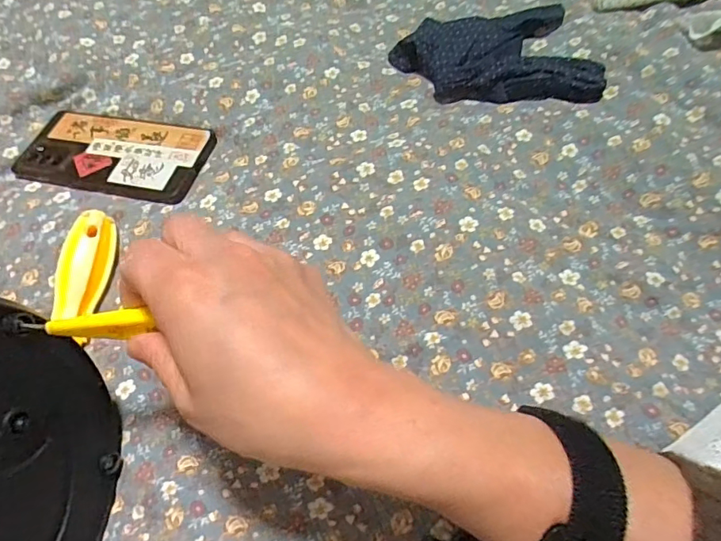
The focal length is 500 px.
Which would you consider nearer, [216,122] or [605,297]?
[605,297]

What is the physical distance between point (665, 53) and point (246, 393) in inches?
16.11

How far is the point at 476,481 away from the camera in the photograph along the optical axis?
6.94 inches

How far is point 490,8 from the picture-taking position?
1.513 feet

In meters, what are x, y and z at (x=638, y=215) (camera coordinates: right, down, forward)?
(0.194, -0.039, 0.349)

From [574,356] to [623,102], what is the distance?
21.2 cm

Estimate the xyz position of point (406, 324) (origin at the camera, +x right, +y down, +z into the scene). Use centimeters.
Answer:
(2.9, 3.4, 31.4)

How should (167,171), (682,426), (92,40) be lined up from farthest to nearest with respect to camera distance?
(92,40) → (167,171) → (682,426)

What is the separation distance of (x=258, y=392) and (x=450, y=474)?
75 millimetres

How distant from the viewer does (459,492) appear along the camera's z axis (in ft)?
0.582

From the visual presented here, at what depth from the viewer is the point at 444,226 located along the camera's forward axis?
0.336 meters

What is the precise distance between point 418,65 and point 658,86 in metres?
0.184

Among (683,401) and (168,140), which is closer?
(683,401)

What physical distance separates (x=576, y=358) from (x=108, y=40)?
49.9 cm

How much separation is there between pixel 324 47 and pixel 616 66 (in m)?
0.237

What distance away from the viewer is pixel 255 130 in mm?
402

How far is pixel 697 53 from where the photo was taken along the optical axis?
0.390 m

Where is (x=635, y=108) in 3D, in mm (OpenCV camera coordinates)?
(207, -122, 380)

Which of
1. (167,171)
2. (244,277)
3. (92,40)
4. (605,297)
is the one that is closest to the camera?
(244,277)

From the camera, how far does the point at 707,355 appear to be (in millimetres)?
303

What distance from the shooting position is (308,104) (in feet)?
1.346

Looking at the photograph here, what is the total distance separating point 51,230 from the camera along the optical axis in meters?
0.383

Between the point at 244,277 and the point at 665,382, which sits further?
the point at 665,382
